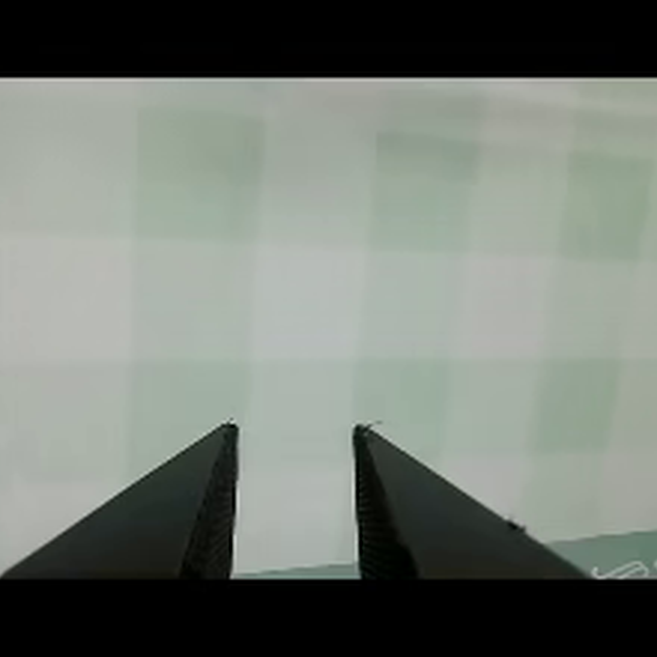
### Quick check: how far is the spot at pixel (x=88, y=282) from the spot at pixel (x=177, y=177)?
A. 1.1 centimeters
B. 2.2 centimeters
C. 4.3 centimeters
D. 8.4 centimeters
C. 4.3 centimeters

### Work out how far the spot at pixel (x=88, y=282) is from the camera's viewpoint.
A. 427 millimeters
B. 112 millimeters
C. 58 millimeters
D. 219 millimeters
D. 219 millimeters

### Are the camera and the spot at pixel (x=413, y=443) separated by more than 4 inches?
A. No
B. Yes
B. Yes

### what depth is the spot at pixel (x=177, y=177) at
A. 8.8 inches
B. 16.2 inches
A. 8.8 inches

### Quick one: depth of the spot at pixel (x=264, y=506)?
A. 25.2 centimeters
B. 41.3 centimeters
A. 25.2 centimeters

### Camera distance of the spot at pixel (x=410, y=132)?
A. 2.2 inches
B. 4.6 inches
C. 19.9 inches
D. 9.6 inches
D. 9.6 inches

